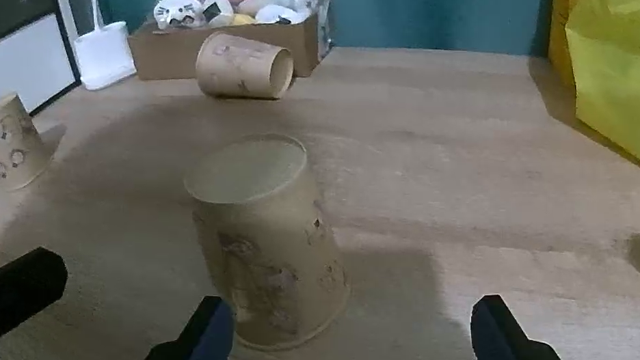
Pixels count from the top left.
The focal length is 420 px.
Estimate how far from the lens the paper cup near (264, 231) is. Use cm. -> 16.0 cm.
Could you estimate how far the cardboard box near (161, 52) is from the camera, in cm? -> 47.6 cm.
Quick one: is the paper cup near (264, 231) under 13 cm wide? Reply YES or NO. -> YES.
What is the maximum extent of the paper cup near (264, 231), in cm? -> 9.8 cm.
